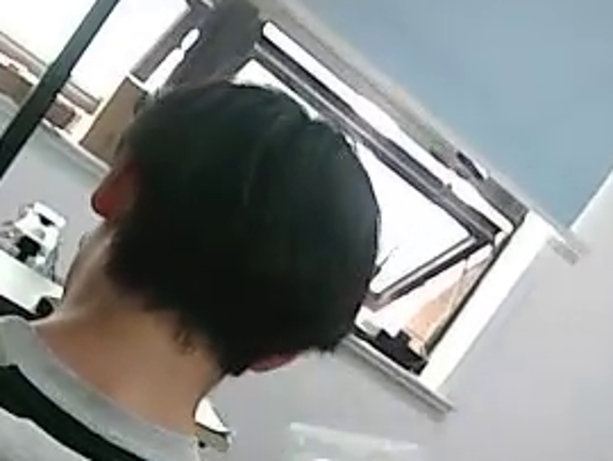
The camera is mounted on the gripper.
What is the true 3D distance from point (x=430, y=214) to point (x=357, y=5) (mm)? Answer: 595
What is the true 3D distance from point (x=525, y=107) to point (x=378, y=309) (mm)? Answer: 609
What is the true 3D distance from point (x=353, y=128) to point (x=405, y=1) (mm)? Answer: 309
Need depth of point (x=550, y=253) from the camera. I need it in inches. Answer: 100.7
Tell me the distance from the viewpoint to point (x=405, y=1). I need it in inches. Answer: 88.1
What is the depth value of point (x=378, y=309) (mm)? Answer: 2584
